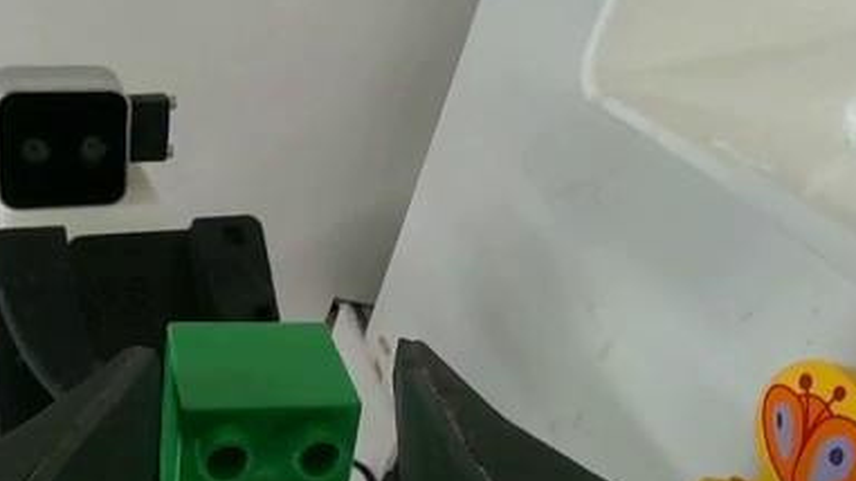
### With the camera's leftward direction counted as positive, is the sideways correction the gripper needs to line up with the yellow-orange lego seen at column 850, row 441 negative or positive? Answer in JSON.
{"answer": "negative"}

### In a depth map where nearer surfaces are rendered brighter, which of the green lego seen at column 261, row 398 or the yellow-orange lego seen at column 850, row 441 would appear darker? Answer in JSON.
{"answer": "the yellow-orange lego"}

### A shout from the camera bounces off each object. Which of the yellow-orange lego seen at column 850, row 441 or the green lego seen at column 261, row 398 sends its echo back slower? Answer in JSON.
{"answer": "the yellow-orange lego"}

### If the yellow-orange lego seen at column 850, row 441 rolls and bumps the green lego seen at column 261, row 398, does the green lego seen at column 261, row 398 get pushed left or right as the camera sees it? Answer in JSON.
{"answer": "left"}

